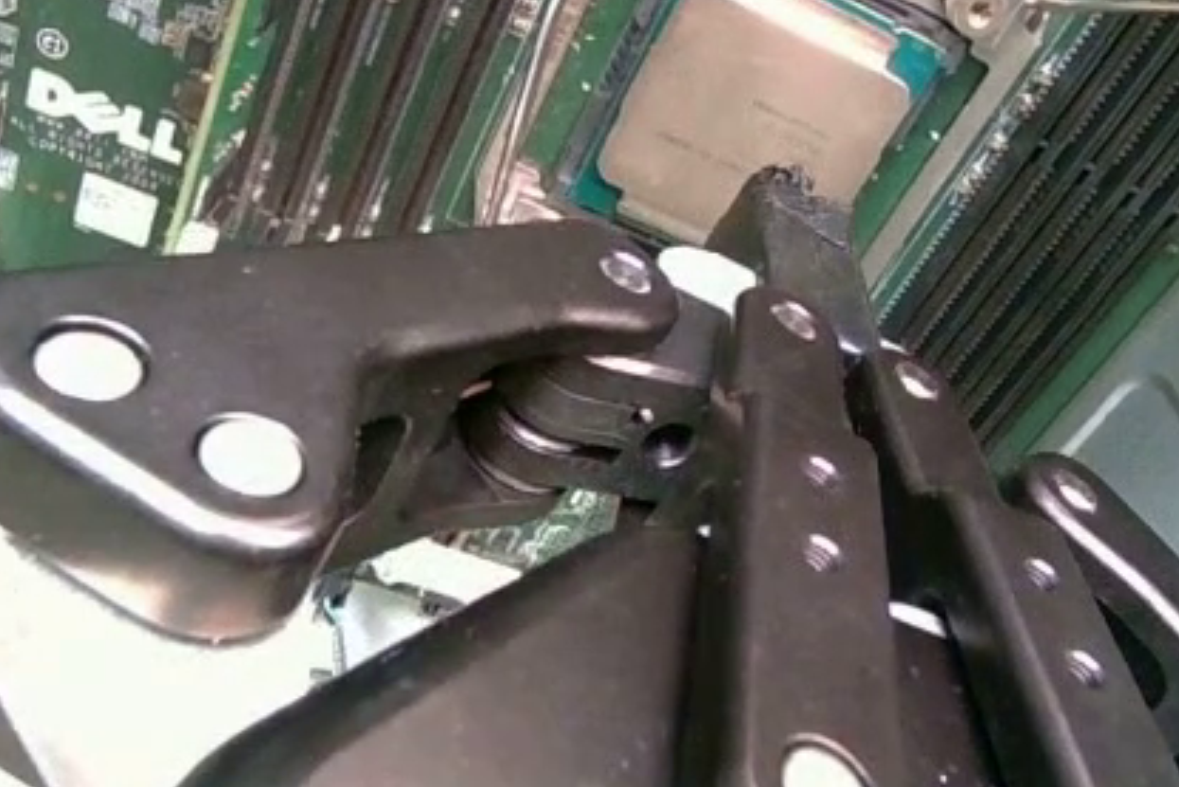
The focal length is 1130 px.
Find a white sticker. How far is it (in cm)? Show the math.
Position in the image: (112, 208)
Opposite edges: (79, 198), (152, 220)
Size in the image = √((152 - 79)² + (220 - 198)²) = 76 px
Real size ≈ 1.3 cm
Distance = focal length × real size / size in the image = 1130 × 1.3 / 76 = 19.3 cm
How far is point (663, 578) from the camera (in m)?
0.08
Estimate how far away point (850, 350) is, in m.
0.13
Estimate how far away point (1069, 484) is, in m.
0.12
